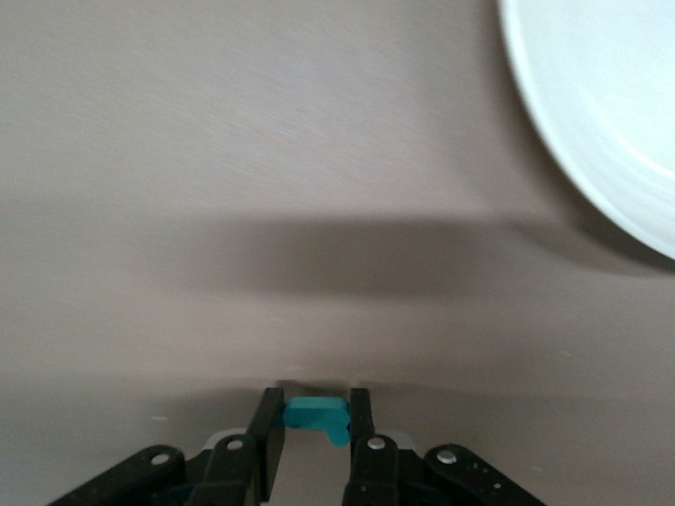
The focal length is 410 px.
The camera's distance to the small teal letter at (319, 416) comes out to 15 cm.
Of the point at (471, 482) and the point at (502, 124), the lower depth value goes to the point at (471, 482).
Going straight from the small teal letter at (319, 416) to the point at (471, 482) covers 6 cm.
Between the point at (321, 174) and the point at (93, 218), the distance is 9 cm.
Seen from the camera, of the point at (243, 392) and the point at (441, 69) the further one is the point at (243, 392).
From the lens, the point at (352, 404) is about 15 cm away.
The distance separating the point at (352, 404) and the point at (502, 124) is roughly 11 cm.
